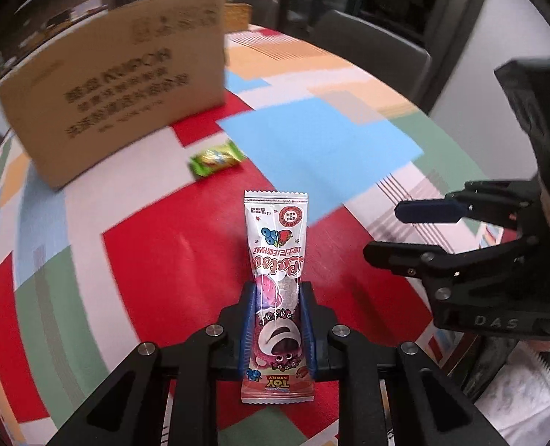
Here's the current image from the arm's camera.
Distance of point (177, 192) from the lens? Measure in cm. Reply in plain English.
From the lens, point (177, 192) is about 18.0 cm away.
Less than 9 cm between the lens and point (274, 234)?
Nope
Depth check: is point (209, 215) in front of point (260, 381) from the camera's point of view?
Nope
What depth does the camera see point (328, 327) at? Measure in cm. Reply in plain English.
In this image, the depth of point (328, 327) is roughly 7.9 cm.
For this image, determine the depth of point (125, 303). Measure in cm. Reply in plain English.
The depth of point (125, 303) is 13.0 cm.
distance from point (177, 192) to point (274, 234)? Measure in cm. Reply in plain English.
Point (177, 192) and point (274, 234) sit about 10.4 cm from each other.
